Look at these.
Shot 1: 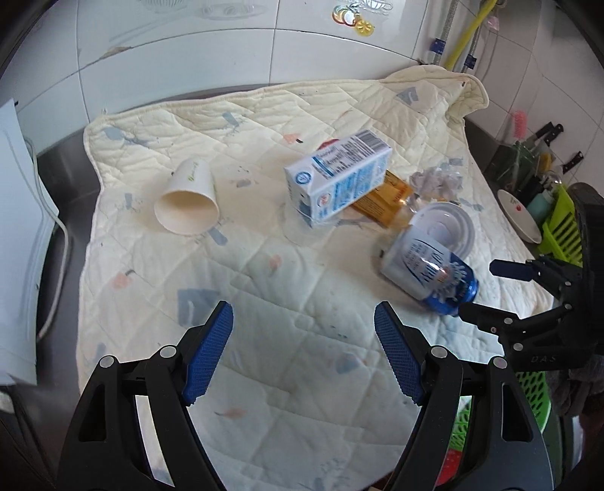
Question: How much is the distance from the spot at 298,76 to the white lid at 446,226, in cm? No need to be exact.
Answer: 35 cm.

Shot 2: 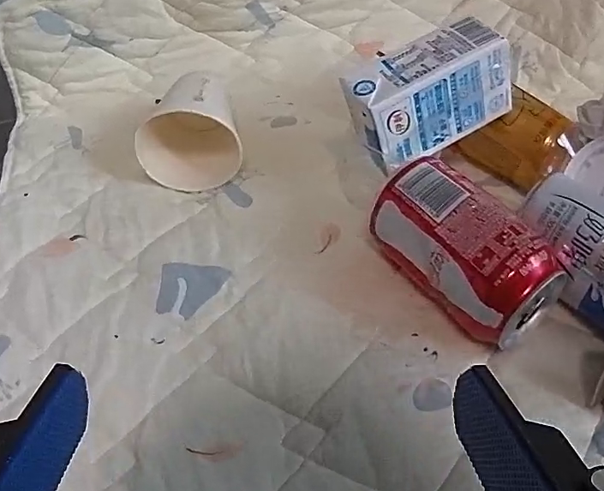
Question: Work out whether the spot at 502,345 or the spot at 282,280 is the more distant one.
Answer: The spot at 282,280.

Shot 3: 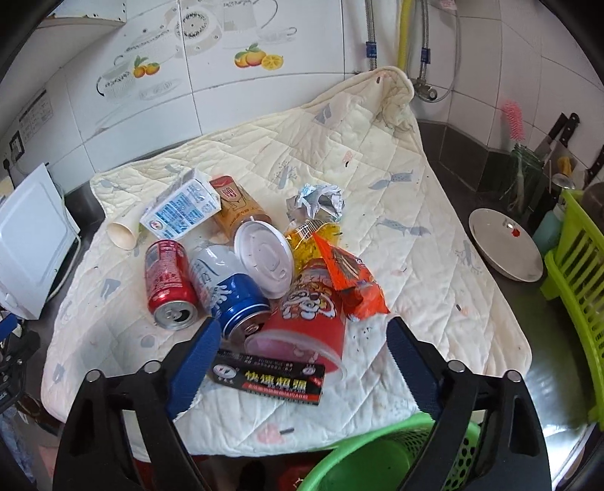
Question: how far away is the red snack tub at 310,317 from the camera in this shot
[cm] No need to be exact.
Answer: 18 cm.

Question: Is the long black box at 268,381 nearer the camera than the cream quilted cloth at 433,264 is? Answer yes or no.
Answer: Yes.

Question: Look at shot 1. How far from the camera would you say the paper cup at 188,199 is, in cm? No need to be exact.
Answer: 25 cm.

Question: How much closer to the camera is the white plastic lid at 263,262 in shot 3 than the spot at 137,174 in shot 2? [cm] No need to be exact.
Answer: 11 cm.

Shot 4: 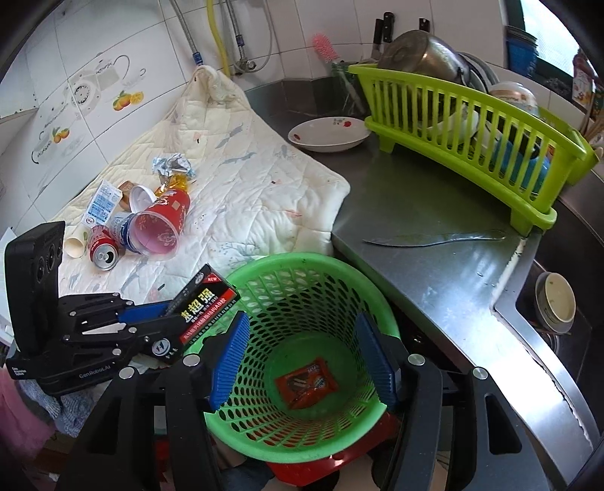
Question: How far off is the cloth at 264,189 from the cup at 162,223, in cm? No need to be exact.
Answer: 18 cm.

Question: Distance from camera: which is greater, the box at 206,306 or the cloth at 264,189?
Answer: The cloth.

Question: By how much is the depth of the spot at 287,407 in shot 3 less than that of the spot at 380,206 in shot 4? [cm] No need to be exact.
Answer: 12 cm.

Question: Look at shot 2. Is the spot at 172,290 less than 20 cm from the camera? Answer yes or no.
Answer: No.

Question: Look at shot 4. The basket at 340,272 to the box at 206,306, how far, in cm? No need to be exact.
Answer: 18 cm.

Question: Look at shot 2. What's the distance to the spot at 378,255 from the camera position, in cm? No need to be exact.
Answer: 33 cm.

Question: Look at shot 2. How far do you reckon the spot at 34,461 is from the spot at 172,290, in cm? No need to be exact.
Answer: 23 cm.

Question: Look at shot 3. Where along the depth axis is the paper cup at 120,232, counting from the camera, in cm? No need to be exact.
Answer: 35 cm.

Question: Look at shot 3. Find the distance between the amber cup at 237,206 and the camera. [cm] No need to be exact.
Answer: 31 cm.

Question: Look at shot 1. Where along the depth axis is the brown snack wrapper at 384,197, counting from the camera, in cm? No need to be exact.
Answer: 27 cm.

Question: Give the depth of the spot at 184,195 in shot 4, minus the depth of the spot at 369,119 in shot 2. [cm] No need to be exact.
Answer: 5 cm.

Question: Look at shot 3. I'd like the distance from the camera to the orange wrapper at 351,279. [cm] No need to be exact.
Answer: 21 cm.

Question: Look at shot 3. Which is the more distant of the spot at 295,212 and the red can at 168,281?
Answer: The spot at 295,212.

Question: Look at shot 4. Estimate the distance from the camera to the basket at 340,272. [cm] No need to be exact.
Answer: 30 cm.

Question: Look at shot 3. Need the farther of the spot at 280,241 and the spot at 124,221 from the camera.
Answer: The spot at 124,221.

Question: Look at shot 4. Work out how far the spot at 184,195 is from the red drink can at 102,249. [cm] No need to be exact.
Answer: 19 cm.

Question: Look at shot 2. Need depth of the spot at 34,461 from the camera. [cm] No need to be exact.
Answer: 8 cm.

